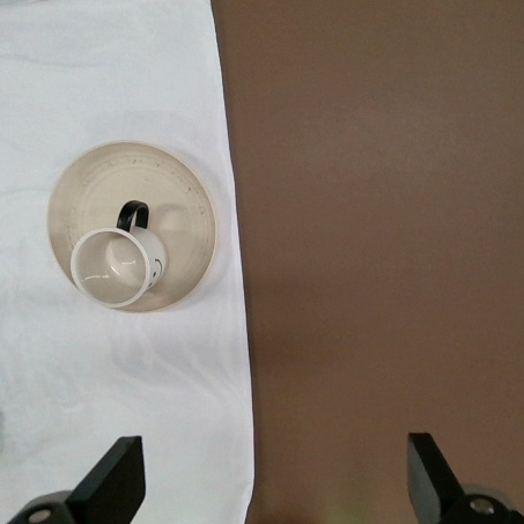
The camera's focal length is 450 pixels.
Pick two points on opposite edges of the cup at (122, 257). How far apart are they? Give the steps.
Physical size: about 11.1 cm
Opposite edges: (81, 290), (154, 234)
Apparent size = sqrt((154 - 81)^2 + (290 - 234)^2) = 92 px
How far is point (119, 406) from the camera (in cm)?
64.7
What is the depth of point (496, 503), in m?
0.104
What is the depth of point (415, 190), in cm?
58.9
